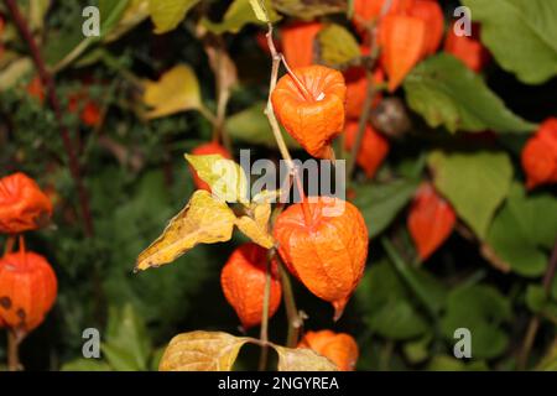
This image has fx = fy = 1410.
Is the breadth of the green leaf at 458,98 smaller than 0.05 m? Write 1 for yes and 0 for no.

1

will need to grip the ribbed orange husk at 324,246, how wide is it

0.039 m.

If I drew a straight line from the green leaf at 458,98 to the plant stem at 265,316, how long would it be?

0.240 m.

